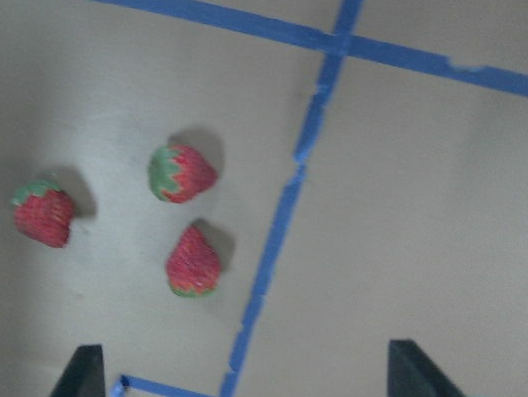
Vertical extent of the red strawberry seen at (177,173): 30 mm
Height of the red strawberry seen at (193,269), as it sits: 28 mm
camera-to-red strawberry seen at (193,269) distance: 251 mm
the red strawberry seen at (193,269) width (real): 28 mm
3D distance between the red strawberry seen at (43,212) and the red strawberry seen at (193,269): 85 mm
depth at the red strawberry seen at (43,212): 246 mm
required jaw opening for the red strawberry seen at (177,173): 30 mm
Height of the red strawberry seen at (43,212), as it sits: 29 mm
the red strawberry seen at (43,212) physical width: 33 mm
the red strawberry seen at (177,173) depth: 229 mm
